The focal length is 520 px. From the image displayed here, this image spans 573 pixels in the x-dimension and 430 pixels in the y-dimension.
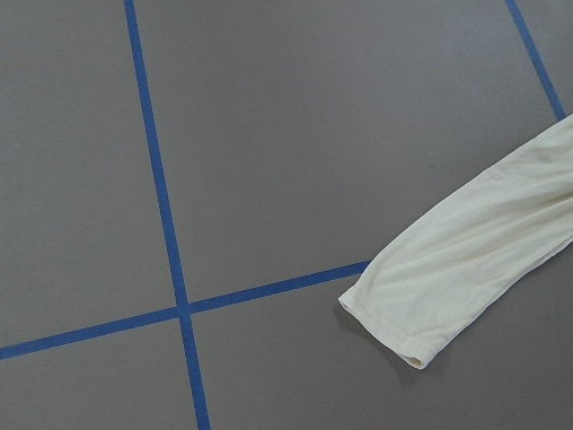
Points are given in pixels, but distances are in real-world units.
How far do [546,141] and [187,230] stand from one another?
0.36 meters

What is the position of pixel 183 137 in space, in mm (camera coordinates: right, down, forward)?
(-101, -76, 521)

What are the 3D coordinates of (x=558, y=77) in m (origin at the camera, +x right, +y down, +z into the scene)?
(0.280, -0.142, 0.535)

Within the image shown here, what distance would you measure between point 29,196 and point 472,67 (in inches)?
17.95

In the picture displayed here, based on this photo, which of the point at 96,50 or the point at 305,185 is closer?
the point at 305,185

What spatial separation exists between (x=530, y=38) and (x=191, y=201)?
1.283 feet

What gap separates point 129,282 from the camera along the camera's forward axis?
0.47 metres

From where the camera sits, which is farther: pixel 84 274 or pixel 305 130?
pixel 305 130

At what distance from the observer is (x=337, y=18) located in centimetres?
56.2

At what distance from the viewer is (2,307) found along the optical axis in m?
0.47

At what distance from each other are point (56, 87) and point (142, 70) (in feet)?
0.29

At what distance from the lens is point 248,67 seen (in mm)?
545

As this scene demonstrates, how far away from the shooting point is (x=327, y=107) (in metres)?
0.53

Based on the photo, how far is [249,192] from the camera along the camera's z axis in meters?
0.50

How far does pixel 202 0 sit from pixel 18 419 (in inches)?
17.45

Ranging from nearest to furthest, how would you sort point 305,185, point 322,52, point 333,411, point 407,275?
point 333,411 < point 407,275 < point 305,185 < point 322,52

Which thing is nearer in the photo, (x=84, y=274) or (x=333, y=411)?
(x=333, y=411)

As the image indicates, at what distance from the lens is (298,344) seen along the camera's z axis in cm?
45.5

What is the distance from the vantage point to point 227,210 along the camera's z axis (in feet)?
1.63

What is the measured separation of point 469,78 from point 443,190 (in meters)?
0.13

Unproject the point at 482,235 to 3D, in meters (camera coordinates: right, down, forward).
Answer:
(0.181, 0.019, 0.481)

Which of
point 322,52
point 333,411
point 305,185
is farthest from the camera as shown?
point 322,52

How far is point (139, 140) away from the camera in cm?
52.1
